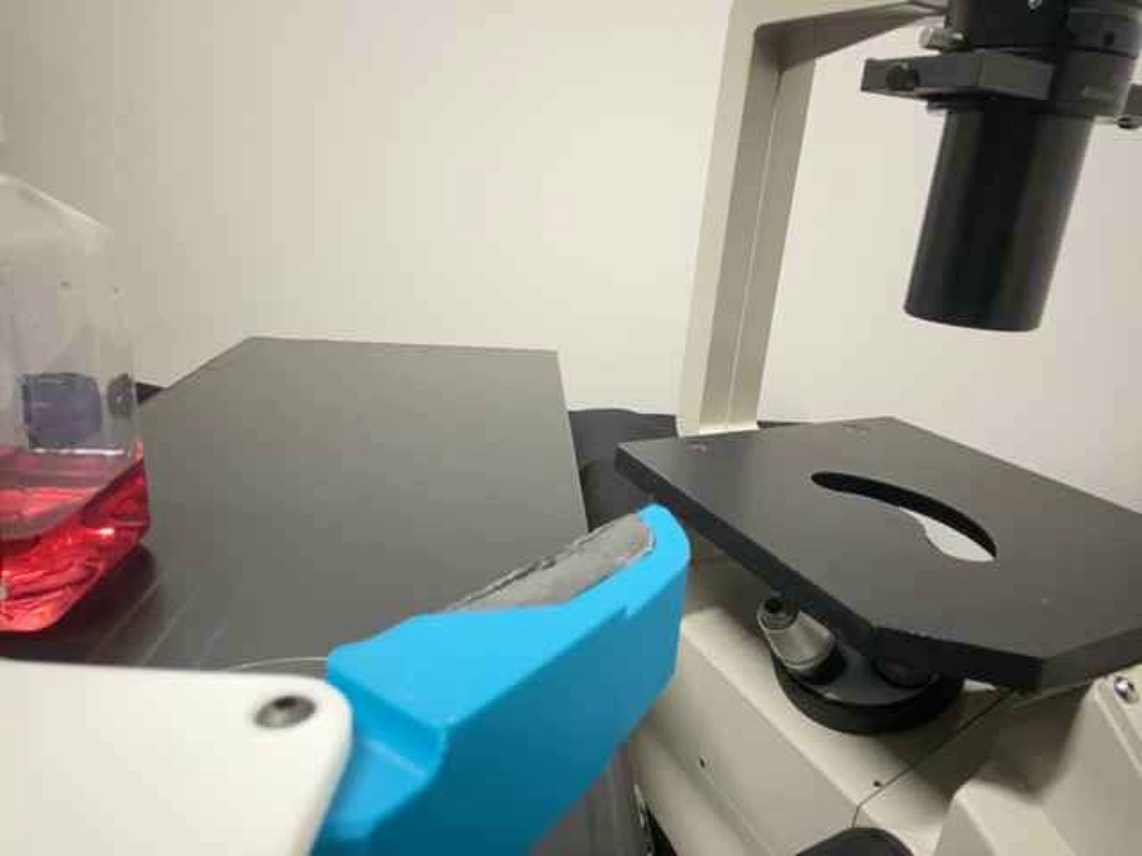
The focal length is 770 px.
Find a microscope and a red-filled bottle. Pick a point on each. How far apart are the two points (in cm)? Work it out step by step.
Microscope: at (894, 691), depth: about 30.4 cm
Red-filled bottle: at (74, 480), depth: about 24.9 cm
Offset across the image: about 29.5 cm
Depth offset = 30.4 - 24.9 = 5.5 cm
Straight-line distance = sqrt(offset across the image^2 + depth offset^2) = sqrt(29.5^2 + 5.5^2) = 30.0 cm
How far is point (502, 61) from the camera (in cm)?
90.8
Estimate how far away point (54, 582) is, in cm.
24.3
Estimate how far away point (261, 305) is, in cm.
98.3
